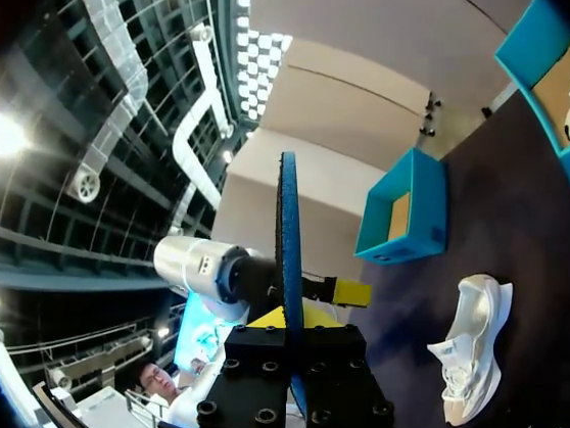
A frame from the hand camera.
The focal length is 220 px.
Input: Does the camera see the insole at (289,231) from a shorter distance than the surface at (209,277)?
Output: Yes.
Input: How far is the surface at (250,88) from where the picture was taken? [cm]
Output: I'd say 578 cm.
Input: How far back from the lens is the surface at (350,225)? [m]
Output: Close to 1.88 m.
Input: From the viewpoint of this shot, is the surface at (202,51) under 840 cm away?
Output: Yes.
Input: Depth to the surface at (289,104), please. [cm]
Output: The surface at (289,104) sits about 214 cm away.
